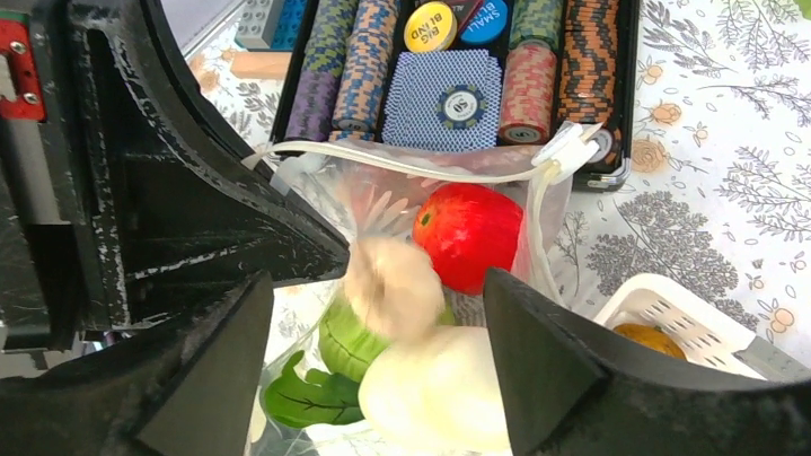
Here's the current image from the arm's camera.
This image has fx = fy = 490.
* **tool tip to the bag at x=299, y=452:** 0.305 m
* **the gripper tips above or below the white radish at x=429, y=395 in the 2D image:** above
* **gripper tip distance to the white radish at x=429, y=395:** 0.082 m
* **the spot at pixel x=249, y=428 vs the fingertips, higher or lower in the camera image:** lower
